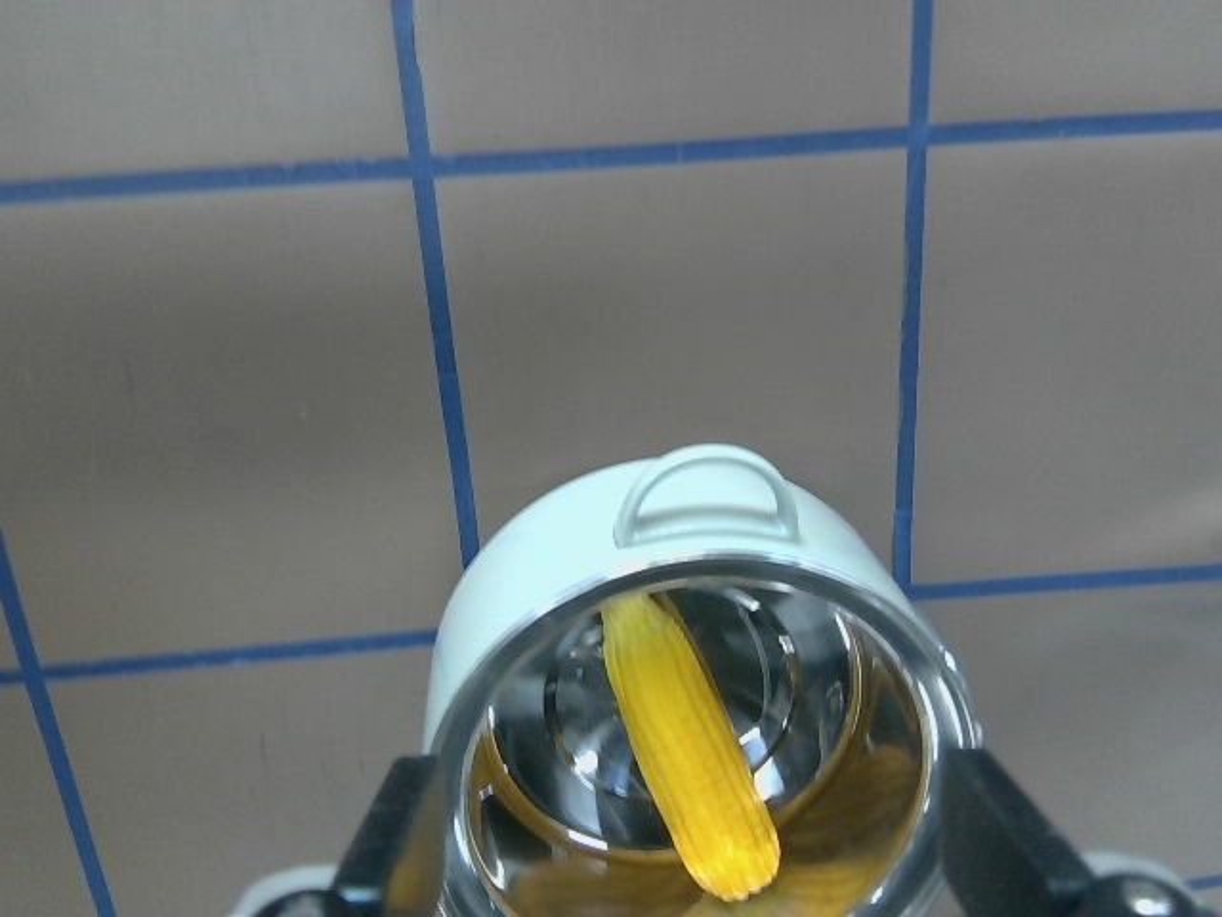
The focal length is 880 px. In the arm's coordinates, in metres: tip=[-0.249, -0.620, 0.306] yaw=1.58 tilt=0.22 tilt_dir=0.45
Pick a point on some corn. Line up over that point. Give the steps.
Corn: at (680, 734)
Going straight down, the gripper lands at: (582, 395)
Gap right in the picture ≈ 0.038 m
Gap up in the picture ≈ -0.143 m
Picture right, in the arm's axes = (cos(yaw), sin(yaw)) = (cos(1.58), sin(1.58)) = (-0.009, 1.000)
Picture up, in the arm's axes = (-sin(yaw), cos(yaw)) = (-1.000, -0.009)
Move = gap right × picture right + gap up × picture up = 0.038 × (-0.009, 1.000) + (-0.143) × (-1.000, -0.009) = (0.143, 0.039) m
New position = tip + move = (-0.249, -0.620) + (0.143, 0.039) = (-0.106, -0.581) m
Distance to move = √(0.143² + 0.039²) = 0.148 m
Lined up before the move (within 0.02 m)? 0.148 ≥ 0.02, so no
